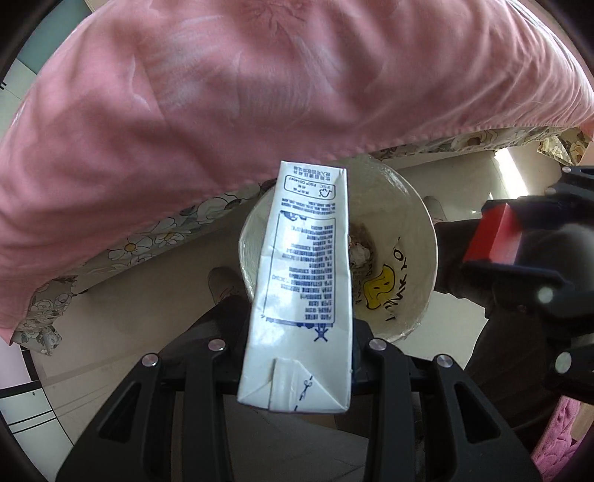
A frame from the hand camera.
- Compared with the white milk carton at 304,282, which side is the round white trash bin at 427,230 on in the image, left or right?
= right
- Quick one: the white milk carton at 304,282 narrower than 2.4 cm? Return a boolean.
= False
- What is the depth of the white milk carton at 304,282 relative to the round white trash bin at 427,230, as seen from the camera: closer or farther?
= closer
